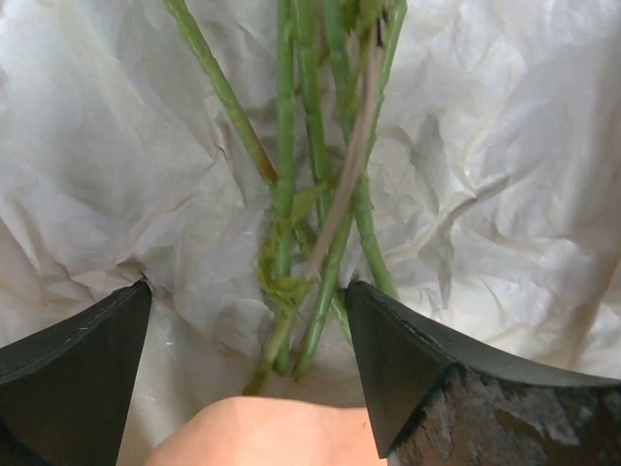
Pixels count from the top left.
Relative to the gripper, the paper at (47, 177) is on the left.
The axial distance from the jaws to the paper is 14 mm.
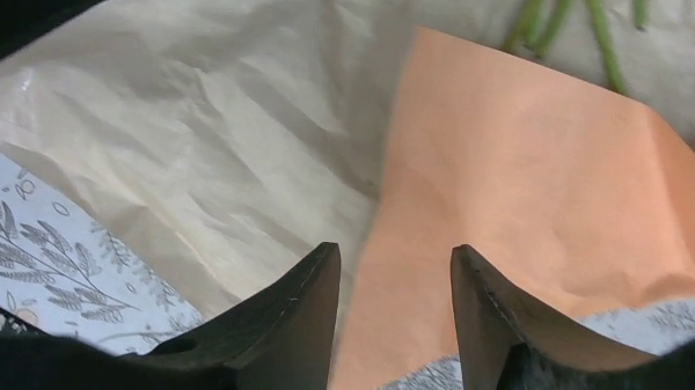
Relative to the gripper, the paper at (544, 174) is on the right.
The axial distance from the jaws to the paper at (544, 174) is 61 mm.
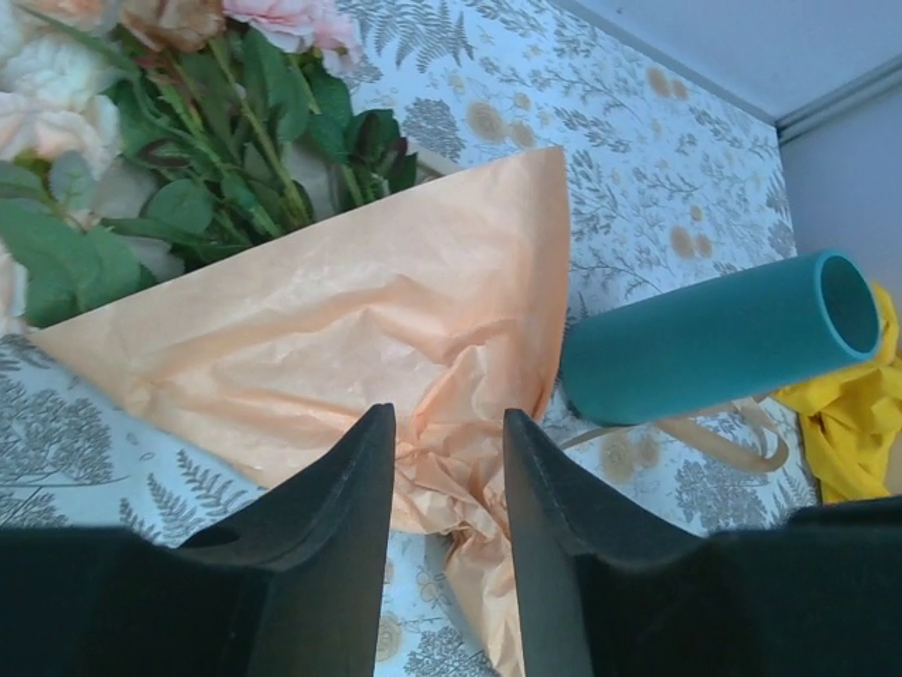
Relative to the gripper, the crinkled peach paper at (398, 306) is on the left.
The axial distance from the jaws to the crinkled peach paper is 164 mm.
